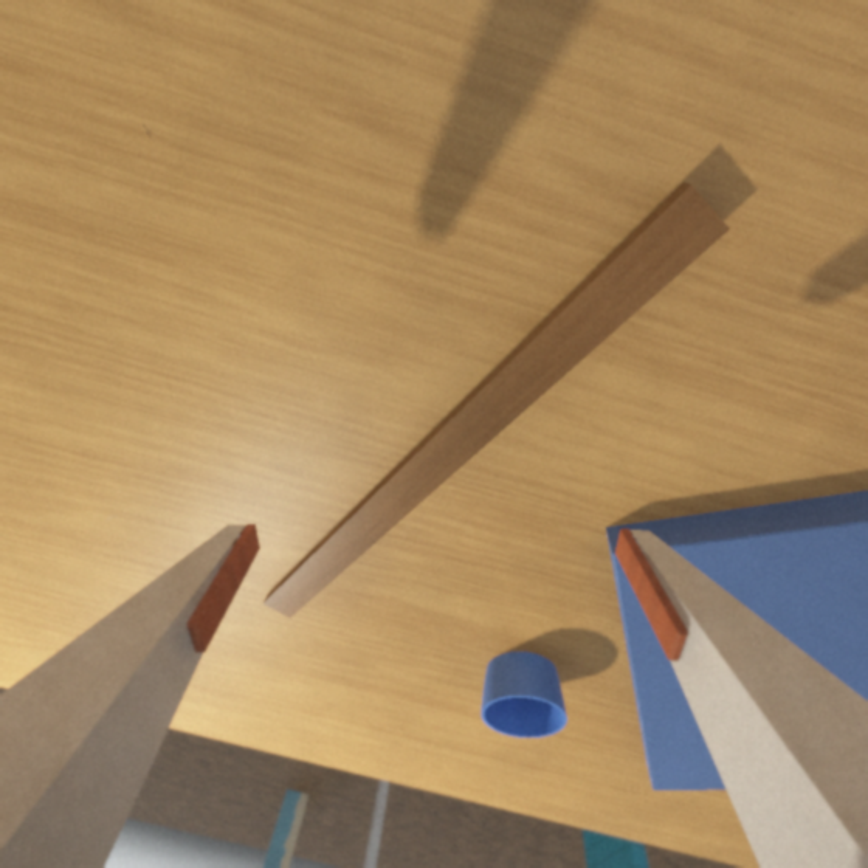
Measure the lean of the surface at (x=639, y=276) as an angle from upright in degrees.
90 deg
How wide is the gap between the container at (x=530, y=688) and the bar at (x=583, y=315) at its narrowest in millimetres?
78 mm
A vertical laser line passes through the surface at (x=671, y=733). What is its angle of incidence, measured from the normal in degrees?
0 deg
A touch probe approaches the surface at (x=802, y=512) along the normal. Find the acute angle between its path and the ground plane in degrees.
0 deg
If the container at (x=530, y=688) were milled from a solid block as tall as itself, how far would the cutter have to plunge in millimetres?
14 mm
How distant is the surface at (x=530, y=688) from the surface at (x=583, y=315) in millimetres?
145 mm
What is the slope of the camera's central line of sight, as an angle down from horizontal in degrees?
55 deg
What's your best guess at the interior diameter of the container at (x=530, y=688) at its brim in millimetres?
31 mm
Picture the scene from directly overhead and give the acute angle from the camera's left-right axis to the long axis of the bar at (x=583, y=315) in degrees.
51 deg
